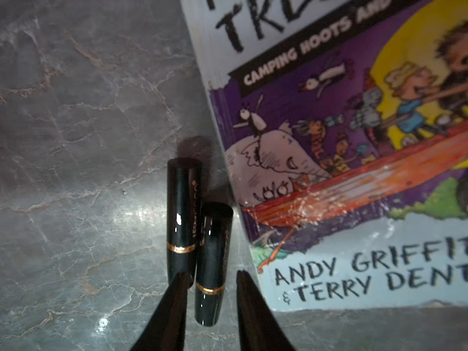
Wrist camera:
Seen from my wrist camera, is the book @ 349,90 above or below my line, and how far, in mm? That's 80 mm up, gripper frame.
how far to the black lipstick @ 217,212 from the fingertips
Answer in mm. 36 mm away.
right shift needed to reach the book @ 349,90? yes
